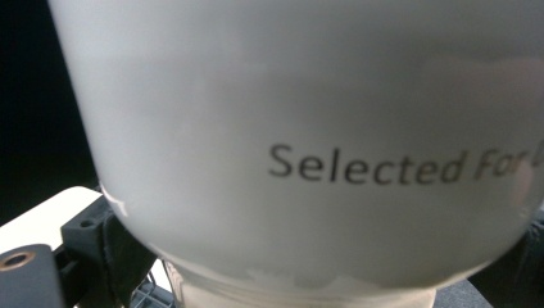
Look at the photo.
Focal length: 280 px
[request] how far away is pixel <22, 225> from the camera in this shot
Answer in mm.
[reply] 406
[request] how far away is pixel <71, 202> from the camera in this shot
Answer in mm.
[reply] 448
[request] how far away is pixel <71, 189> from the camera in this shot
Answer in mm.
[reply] 478
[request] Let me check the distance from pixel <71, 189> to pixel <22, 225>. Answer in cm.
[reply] 8.6
